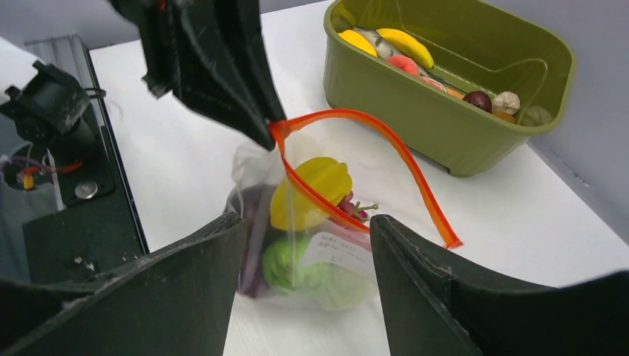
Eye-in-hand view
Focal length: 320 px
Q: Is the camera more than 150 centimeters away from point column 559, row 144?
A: No.
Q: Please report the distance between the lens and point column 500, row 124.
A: Roughly 42.3 centimeters.
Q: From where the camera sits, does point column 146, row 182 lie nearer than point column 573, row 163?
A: Yes.
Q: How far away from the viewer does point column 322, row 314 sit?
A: Roughly 43.4 centimeters.
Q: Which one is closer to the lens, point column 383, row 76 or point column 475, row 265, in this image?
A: Point column 475, row 265.
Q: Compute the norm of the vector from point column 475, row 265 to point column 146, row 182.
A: Roughly 52.0 centimeters.
